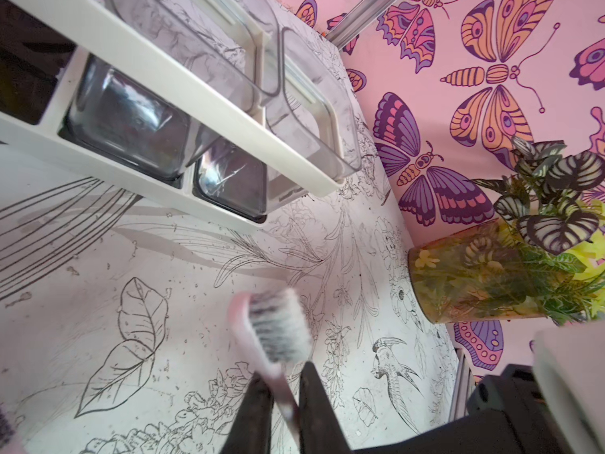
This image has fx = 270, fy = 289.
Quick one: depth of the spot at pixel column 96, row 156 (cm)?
Roughly 14.1cm.
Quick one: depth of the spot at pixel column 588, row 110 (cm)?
Roughly 46.5cm.
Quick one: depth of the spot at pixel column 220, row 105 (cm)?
Roughly 11.8cm.
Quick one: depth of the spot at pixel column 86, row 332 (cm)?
Roughly 12.9cm.
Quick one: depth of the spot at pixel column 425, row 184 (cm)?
Roughly 61.6cm.
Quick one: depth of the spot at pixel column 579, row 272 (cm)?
Roughly 38.1cm.
